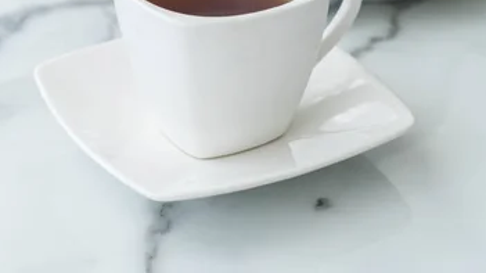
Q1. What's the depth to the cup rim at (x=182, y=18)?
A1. ~67.0cm

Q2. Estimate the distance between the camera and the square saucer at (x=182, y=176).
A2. ~68.8cm

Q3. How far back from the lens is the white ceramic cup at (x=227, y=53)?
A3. ~67.2cm

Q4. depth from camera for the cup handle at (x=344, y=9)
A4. ~72.5cm

